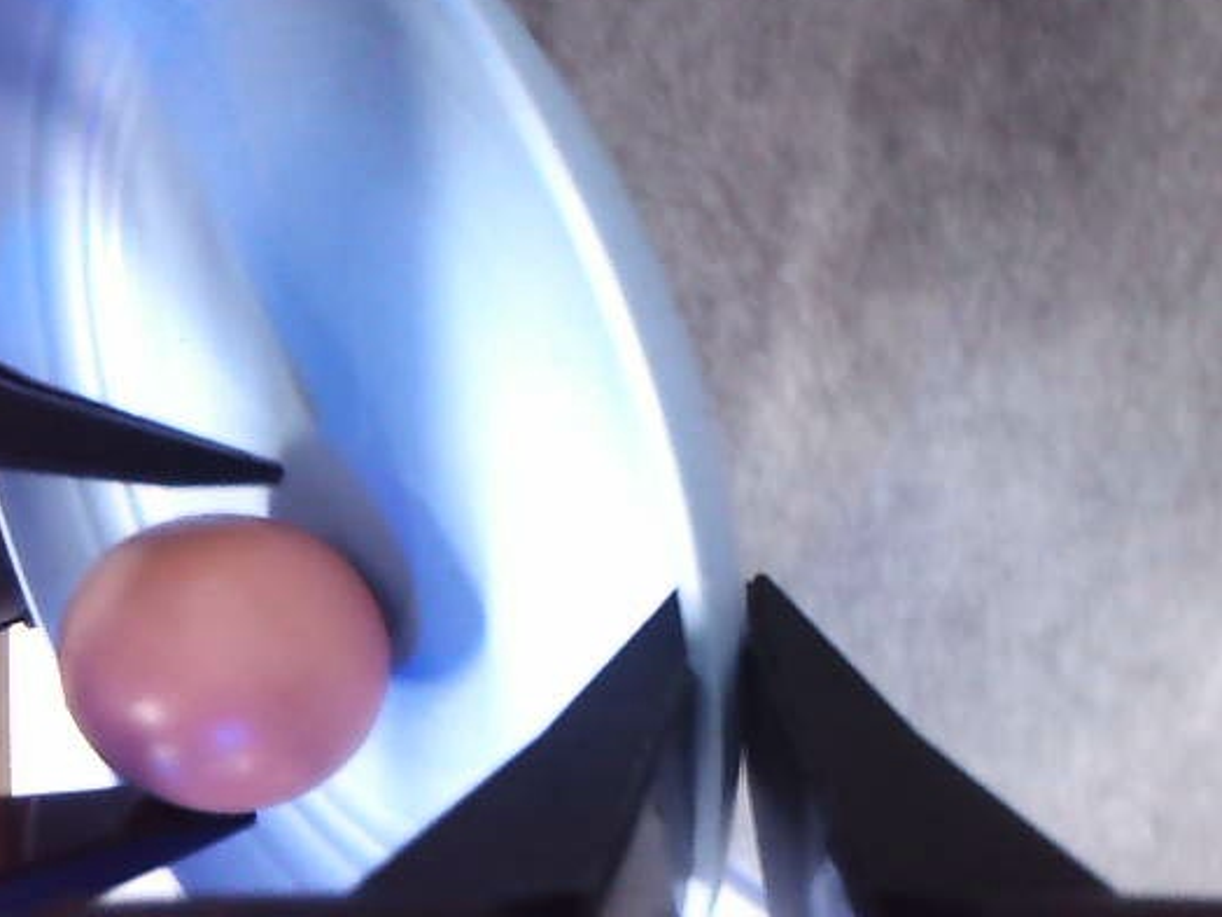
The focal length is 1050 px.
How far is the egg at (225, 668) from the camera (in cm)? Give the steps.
Actual size ≈ 4.6 cm
Edges: (225, 516), (225, 810)
Size in pixels = 810 − 516 = 294 px
Distance from the camera = focal length × actual size ÷ size in pixels = 1050 × 4.6 ÷ 294 = 16.4 cm
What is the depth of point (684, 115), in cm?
22.3
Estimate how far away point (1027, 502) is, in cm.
18.3
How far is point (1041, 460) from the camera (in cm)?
18.1
